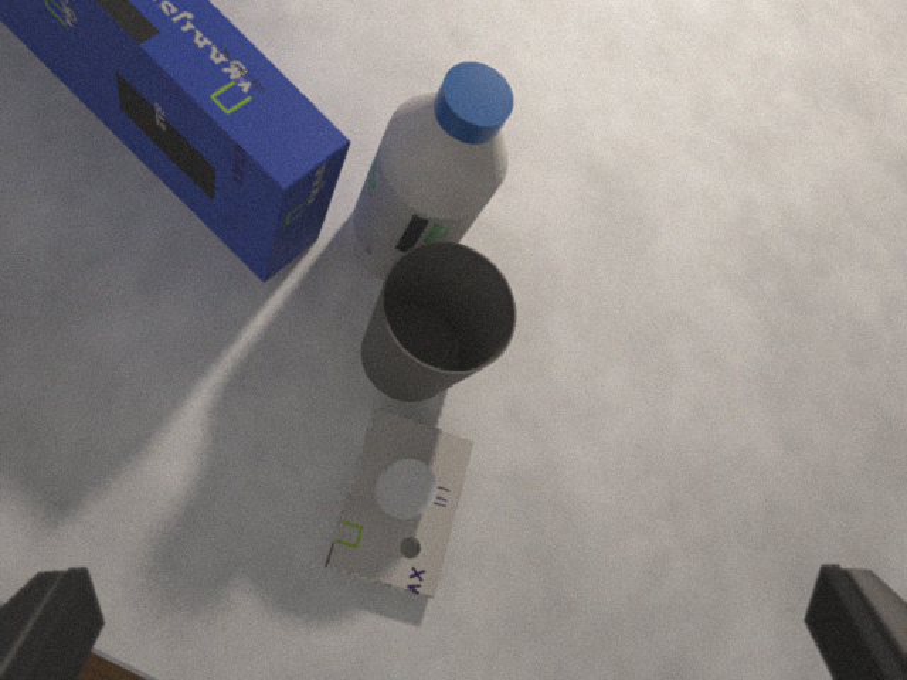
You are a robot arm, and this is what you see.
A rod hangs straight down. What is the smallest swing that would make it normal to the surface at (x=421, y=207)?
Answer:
90 deg
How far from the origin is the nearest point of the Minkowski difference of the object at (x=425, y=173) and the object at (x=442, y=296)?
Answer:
9 mm
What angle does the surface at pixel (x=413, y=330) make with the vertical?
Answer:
90 deg
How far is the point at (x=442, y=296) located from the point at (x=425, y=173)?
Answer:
82 mm
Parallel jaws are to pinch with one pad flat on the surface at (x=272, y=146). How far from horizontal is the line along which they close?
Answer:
90 deg
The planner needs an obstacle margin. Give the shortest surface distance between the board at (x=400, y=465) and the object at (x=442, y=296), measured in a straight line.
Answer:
9 mm
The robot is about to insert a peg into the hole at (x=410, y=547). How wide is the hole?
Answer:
10 mm
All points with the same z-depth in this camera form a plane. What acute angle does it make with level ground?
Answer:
26 deg
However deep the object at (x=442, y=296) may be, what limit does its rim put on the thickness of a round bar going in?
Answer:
60 mm
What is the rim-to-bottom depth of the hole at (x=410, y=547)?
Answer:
8 mm
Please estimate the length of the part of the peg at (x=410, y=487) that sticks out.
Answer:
15 mm
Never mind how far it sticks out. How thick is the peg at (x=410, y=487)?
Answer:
26 mm
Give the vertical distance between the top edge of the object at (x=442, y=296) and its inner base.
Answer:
65 mm
